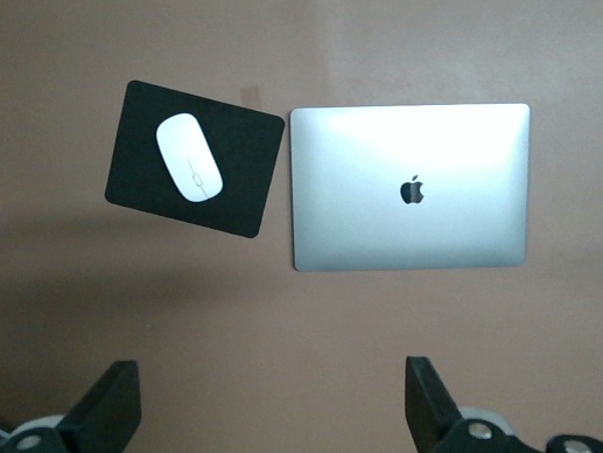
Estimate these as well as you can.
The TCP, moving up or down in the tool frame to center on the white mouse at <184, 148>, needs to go 8.7 cm up.
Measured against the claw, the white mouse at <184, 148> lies left.
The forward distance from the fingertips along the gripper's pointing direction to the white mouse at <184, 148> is 40.5 cm.
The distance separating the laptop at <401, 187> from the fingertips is 44.6 cm.
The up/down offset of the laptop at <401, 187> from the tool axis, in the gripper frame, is 3.8 cm up.
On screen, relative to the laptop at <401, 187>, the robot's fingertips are lower.
